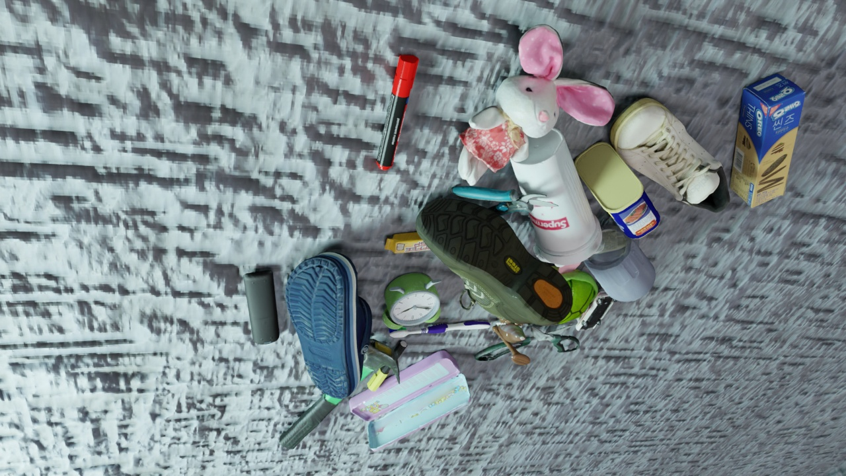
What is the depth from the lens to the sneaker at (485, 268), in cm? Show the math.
Edge pixels: (429, 201), (557, 323)
Actual size parallel to the image plane ≈ 25.0 cm
Apparent size = √((557 - 429)² + (323 - 201)²) = 177 px
Focal length ≈ 610 px
Distance = focal length · actual size / apparent size = 610 · 25.0 / 177 = 86.2 cm
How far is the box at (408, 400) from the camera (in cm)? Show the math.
Edge pixels: (367, 428), (465, 376)
Actual size parallel to the image plane ≈ 20.1 cm
Apparent size = √((465 - 367)² + (428 - 376)²) = 111 px
Distance = focal length · actual size / apparent size = 610 · 20.1 / 111 = 110.5 cm
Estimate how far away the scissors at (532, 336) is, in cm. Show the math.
Edge pixels: (475, 354), (580, 342)
Actual size parallel to the image plane ≈ 19.7 cm
Apparent size = √((580 - 475)² + (354 - 342)²) = 106 px
Distance = focal length · actual size / apparent size = 610 · 19.7 / 106 = 113.4 cm
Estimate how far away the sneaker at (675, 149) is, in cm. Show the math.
Edge pixels: (622, 112), (723, 208)
Actual size parallel to the image plane ≈ 19.3 cm
Apparent size = √((723 - 622)² + (208 - 112)²) = 139 px
Distance = focal length · actual size / apparent size = 610 · 19.3 / 139 = 84.7 cm
